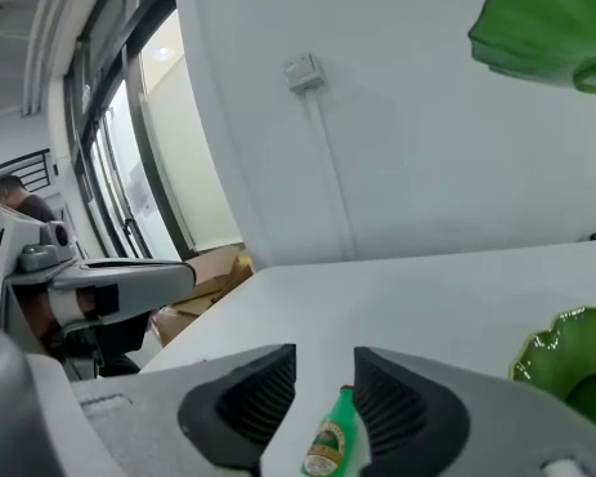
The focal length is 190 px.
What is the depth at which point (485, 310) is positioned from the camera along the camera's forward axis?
181 mm

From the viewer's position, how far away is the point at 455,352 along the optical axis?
0.510 ft

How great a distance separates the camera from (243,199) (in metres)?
0.62

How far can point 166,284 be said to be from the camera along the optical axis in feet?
0.43

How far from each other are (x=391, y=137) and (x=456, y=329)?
16.48 inches

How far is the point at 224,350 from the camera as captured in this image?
12.07 inches

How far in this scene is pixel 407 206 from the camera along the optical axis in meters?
0.44

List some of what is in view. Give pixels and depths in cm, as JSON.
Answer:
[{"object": "counter", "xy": [447, 302], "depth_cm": 22.8}]

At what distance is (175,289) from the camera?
0.14 meters

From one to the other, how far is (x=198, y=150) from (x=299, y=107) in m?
0.84

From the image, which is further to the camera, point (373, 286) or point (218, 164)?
point (218, 164)

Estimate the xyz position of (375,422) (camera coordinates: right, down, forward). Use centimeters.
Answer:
(3.7, 9.3, 6.9)

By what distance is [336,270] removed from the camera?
1.480 ft

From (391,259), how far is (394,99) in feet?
1.23

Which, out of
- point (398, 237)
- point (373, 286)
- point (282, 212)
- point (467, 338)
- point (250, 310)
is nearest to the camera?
point (467, 338)

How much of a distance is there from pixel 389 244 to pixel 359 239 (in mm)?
84

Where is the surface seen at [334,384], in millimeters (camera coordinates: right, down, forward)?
(38, 167, 186)

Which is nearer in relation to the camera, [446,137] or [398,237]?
[446,137]
